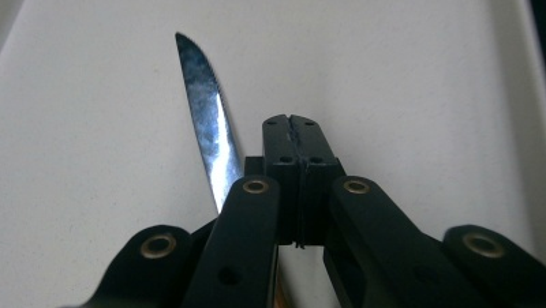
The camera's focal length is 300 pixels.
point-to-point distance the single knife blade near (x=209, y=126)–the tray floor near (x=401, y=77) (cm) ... 8.1
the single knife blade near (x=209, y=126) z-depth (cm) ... 12.6
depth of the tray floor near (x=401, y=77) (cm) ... 11.7
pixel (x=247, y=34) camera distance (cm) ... 14.0
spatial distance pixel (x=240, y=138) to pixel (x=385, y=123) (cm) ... 5.7
